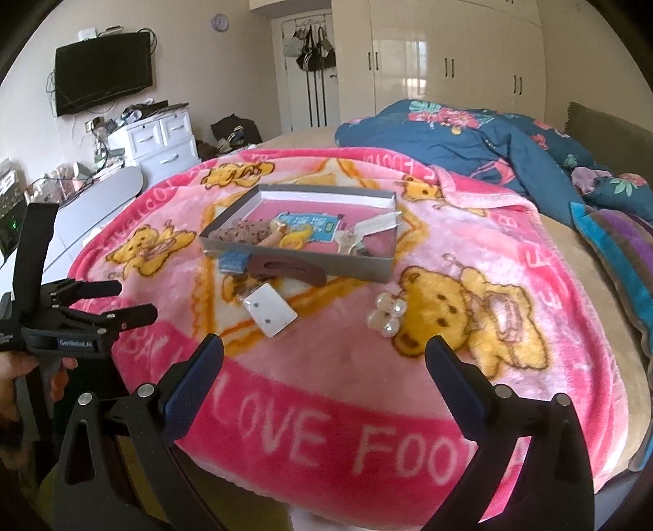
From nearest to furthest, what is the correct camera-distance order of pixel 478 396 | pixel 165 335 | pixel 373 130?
pixel 478 396 → pixel 165 335 → pixel 373 130

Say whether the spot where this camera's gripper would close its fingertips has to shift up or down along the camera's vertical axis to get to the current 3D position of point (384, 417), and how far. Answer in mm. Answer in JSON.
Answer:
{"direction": "down", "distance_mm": 93}

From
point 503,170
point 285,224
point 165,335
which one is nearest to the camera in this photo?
point 165,335

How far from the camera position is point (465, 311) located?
0.875 feet

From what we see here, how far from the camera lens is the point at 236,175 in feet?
2.27

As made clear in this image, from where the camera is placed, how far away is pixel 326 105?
2890 millimetres

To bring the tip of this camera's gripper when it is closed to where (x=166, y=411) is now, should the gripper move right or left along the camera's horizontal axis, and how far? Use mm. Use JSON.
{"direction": "left", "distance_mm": 52}

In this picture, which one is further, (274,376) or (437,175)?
(437,175)

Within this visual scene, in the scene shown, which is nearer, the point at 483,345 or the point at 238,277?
the point at 483,345

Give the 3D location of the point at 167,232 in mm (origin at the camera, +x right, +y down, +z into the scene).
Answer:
(-351, -80, 476)

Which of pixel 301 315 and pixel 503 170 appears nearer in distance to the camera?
pixel 301 315

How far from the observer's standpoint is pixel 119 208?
3.219 ft

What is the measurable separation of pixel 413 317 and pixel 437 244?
6.63 inches

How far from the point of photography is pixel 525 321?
0.24 meters

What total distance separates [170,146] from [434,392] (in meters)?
1.79

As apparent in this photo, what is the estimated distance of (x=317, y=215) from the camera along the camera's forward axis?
472mm

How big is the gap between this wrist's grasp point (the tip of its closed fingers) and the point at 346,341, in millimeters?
131

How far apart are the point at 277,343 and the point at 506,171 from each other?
0.73 m

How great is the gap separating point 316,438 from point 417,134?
71.1 centimetres

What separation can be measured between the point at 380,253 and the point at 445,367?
262 mm

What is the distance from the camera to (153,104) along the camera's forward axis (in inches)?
43.51

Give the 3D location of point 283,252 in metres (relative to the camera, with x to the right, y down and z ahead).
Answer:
(-0.057, -0.021, 0.339)

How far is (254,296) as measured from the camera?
292 mm

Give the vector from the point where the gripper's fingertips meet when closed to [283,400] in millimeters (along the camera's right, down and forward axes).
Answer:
(-38, 83, 75)

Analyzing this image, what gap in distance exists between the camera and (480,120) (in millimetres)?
503

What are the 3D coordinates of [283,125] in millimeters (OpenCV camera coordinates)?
(-600, -2098, 3220)

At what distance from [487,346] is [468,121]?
615 millimetres
